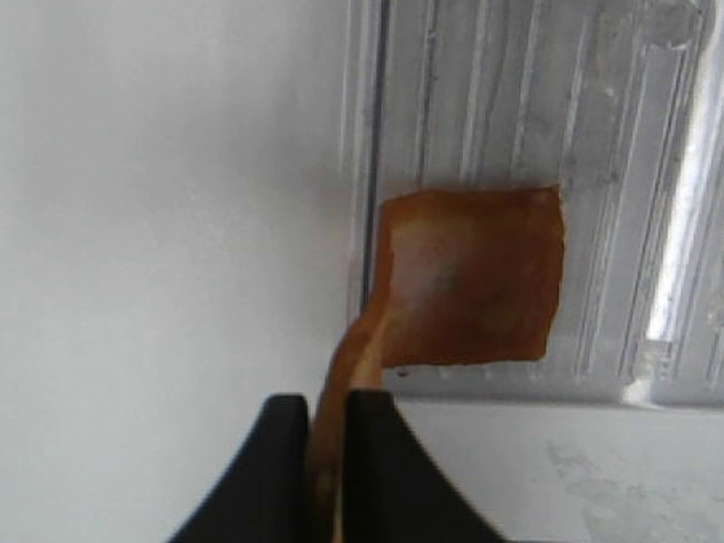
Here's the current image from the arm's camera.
Judging by eye, the spot at pixel x=26, y=48 is 6.4 inches from the camera.
Judging by eye, the strip at x=470, y=277 is 7.2 inches from the camera.
Judging by eye, the spot at pixel x=44, y=425 is 7.7 inches from the camera.
Judging by eye, the spot at pixel x=168, y=470 is 8.0 inches from the camera.
Judging by eye, the spot at pixel x=460, y=244 is 7.1 inches from the camera.
